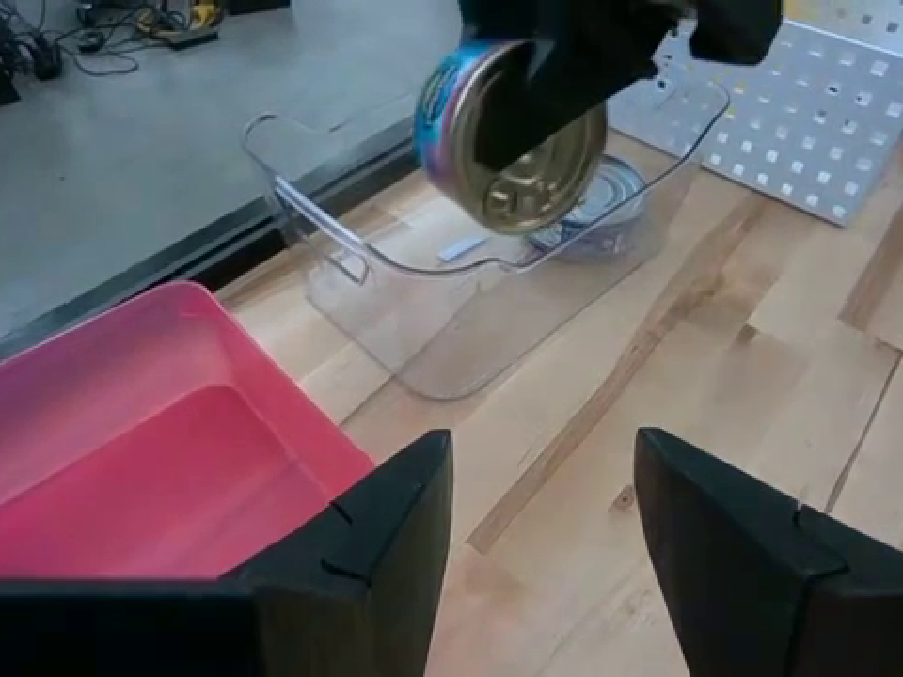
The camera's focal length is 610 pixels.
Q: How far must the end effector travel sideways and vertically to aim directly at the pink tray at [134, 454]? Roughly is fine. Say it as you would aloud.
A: Left: nineteen centimetres / down: ten centimetres.
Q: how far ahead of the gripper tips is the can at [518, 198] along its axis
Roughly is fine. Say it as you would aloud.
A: Twenty-one centimetres.
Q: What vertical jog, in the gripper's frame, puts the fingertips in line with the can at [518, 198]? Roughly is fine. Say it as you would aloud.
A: Up: two centimetres.
